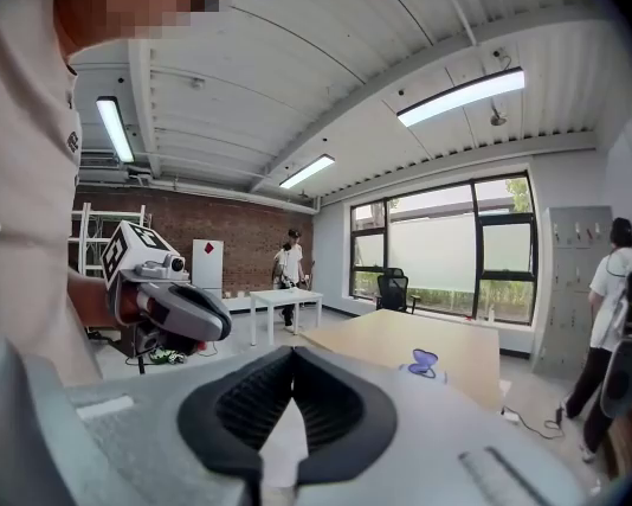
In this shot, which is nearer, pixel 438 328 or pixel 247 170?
pixel 438 328

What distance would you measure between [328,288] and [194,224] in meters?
3.59

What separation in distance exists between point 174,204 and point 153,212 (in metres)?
0.46

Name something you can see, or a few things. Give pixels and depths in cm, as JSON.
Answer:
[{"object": "pack", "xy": [425, 364], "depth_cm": 62.1}]

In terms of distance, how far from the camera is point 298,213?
4901 mm

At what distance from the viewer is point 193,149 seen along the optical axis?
7.529 feet

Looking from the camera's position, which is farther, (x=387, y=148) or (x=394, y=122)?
(x=387, y=148)

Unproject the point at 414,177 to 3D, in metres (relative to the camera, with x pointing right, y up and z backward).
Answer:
(1.822, 1.373, -2.959)

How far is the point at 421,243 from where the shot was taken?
3.34 metres

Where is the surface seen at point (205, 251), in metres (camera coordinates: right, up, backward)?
(-1.941, 0.029, -2.772)

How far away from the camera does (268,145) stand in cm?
247.8

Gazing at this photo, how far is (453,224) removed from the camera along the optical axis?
2.87 metres

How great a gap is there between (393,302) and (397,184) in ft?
7.42

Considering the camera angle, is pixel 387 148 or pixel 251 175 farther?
pixel 251 175

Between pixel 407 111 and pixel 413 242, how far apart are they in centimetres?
263.5

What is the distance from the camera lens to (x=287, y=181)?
9.799 ft

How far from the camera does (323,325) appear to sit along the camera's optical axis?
135.24 inches

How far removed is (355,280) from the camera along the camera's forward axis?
14.942 ft
